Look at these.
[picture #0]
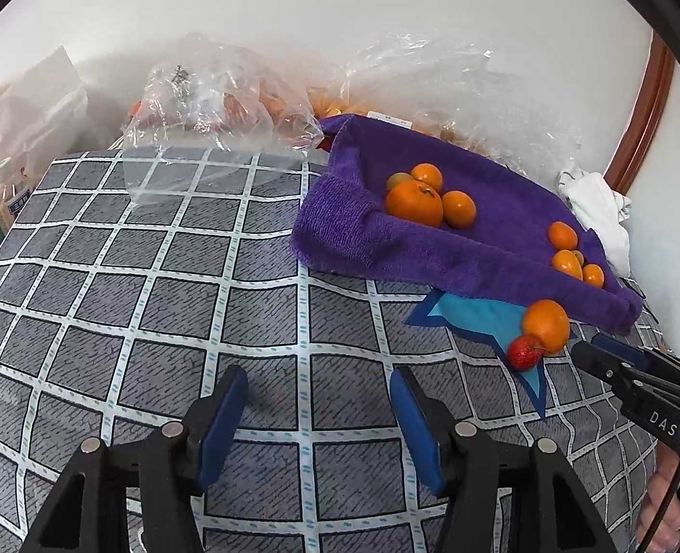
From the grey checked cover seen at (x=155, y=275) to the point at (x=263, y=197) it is 9.8 centimetres.
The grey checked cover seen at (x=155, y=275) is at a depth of 13.9 centimetres.
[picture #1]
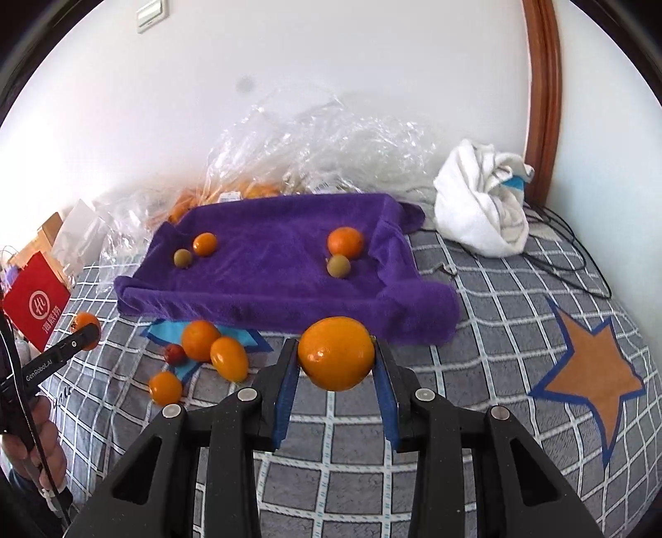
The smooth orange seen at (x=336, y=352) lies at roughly 10.0 centimetres from the camera.
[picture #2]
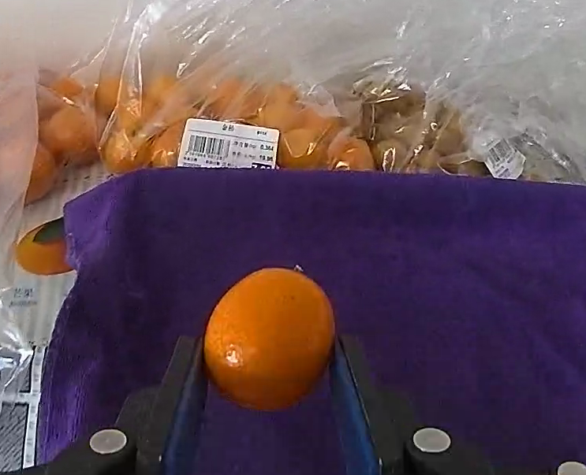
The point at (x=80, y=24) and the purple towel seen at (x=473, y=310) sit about 31.2 centimetres from each other.
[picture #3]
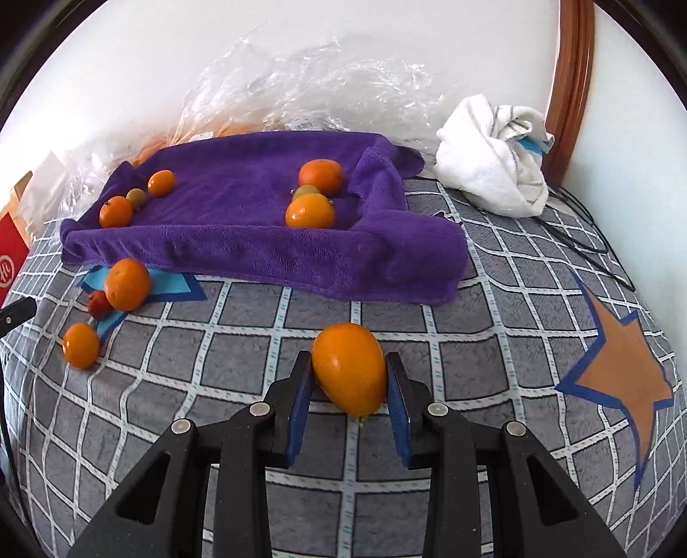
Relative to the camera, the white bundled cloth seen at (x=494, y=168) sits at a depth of 19.5 centimetres.
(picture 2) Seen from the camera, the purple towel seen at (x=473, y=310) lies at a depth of 24.4 centimetres.
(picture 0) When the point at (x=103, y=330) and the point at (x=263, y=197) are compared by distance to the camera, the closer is the point at (x=103, y=330).
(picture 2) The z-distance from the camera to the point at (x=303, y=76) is 29.8 centimetres.
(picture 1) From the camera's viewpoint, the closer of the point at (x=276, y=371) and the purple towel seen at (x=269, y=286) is the point at (x=276, y=371).
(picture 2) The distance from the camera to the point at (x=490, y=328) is 23.7 centimetres.
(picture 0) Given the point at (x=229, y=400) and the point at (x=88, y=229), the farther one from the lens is the point at (x=88, y=229).
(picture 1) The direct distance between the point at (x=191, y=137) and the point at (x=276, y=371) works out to 55.5 centimetres.
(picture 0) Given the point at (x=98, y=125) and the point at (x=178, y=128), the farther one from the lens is the point at (x=98, y=125).
